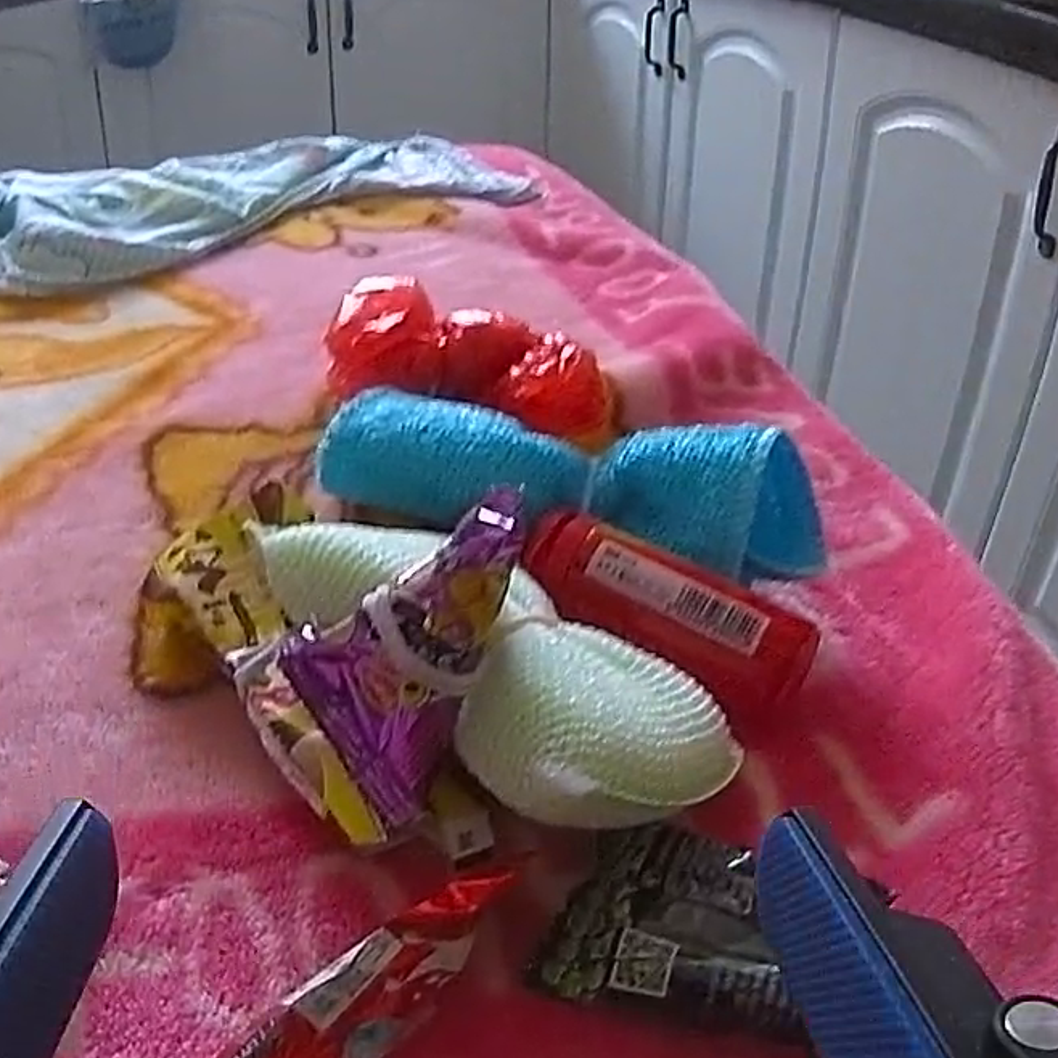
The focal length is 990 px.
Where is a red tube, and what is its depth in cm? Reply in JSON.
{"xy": [671, 605], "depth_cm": 27.9}
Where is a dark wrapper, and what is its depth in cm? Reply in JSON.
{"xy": [656, 939], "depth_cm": 20.8}
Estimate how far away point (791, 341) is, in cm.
121.6
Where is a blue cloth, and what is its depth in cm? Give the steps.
Position in the image: (558, 475)
Endpoints: (319, 462), (815, 509)
Size in pixels = sqrt((815 - 319)^2 + (509 - 462)^2) = 498 px
Real size ≈ 16.3 cm
Distance = focal length * real size / size in pixels = 990 * 16.3 / 498 = 32.4 cm
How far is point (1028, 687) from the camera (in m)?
0.279
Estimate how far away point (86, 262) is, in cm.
55.4
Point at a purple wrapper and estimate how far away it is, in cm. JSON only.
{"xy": [381, 668], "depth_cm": 23.0}
